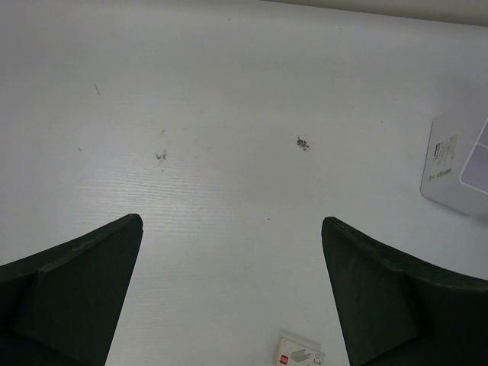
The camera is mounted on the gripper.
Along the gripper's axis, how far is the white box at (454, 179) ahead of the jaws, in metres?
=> 0.168 metres
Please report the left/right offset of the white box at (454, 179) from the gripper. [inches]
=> 11.0 inches to the right
